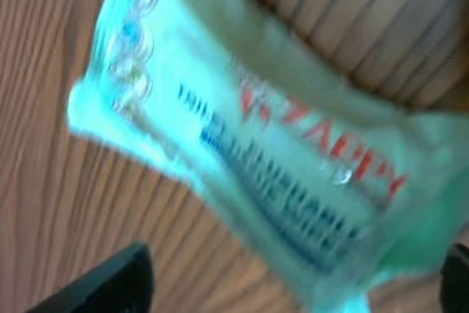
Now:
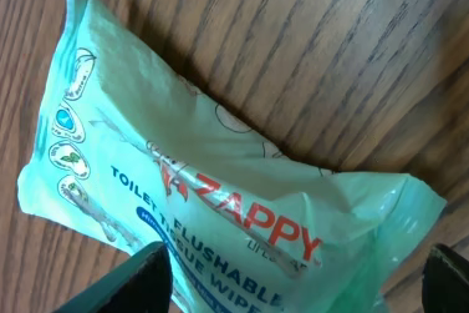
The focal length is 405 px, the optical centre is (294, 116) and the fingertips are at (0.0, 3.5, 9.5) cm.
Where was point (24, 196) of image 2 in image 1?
[73, 114]
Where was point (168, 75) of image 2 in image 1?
out of view
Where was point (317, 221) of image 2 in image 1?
[406, 158]
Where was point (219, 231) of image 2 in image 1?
[300, 159]
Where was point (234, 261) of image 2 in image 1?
[314, 190]
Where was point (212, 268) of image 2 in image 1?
[287, 196]
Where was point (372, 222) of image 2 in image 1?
[456, 166]
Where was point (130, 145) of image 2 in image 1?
[206, 63]
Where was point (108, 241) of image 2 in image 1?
[165, 162]
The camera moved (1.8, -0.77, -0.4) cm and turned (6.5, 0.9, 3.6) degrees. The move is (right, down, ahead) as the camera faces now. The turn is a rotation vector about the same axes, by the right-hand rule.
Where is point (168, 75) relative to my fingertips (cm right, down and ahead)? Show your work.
Match in image 1: out of view, so can't triangulate
Depth: about 12.0 cm
Right of the camera = (x - centre x) * depth / focal length = (168 - 294) * 12.0 / 405 = -3.7 cm
Down from the camera = (y - centre y) * depth / focal length = (75 - 116) * 12.0 / 405 = -1.2 cm
Offset = (right, down, depth) - fingertips = (-3.7, -1.2, 12.0) - (0.0, 3.5, 9.5) = (-3.7, -4.7, 2.5) cm
Would the fingertips close on that exact spot? no
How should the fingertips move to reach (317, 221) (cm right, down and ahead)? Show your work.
Match in image 1: (406, 158)
Lens distortion: small
Without the rotation = (406, 158) rotated by (-6.5, -0.9, -3.6) degrees = (405, 198)
Parallax in x = 405 - 317 = 88 px
Pixels from centre = 405 - 294 = 111 px
Depth = (focal length * move right - pixels from centre * move ahead) / parallax = (405 * 1.8 - 111 * (-0.4)) / 88 = (729 - (-44.4)) / 88 = 773.4 / 88 = 8.8 cm
Right of the camera = (x - centre x) * depth / focal length = (317 - 294) * 8.8 / 405 = 0.5 cm
Down from the camera = (y - centre y) * depth / focal length = (221 - 116) * 8.8 / 405 = 2.3 cm
Offset = (right, down, depth) - fingertips = (0.5, 2.3, 8.8) - (0.0, 3.5, 9.5) = (0.5, -1.2, -0.7) cm
Would the fingertips close on that exact spot? maybe
